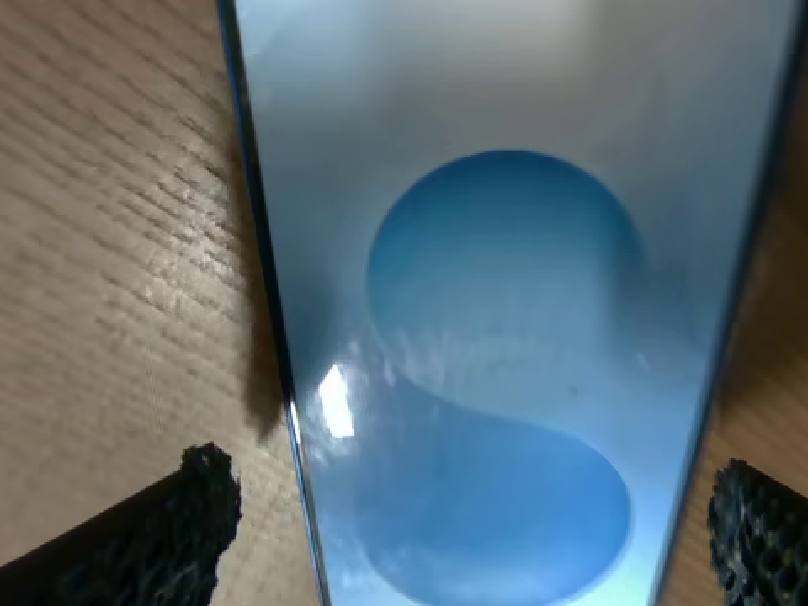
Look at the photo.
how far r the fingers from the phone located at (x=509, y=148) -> about 5.9 cm
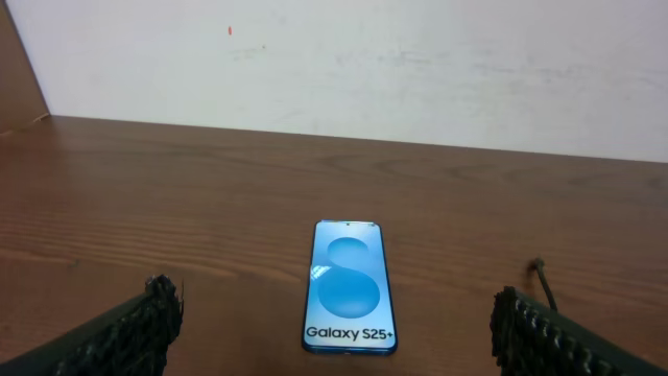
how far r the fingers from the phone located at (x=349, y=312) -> about 20.1 cm
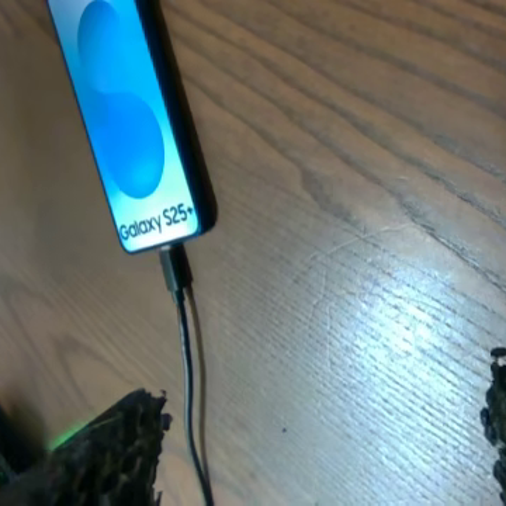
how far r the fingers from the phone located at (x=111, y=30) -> about 21.7 cm
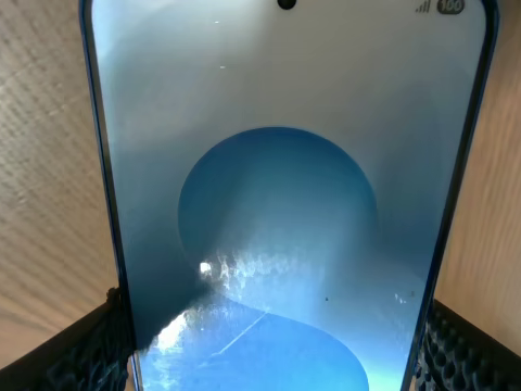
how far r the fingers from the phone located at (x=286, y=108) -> about 5.7 cm
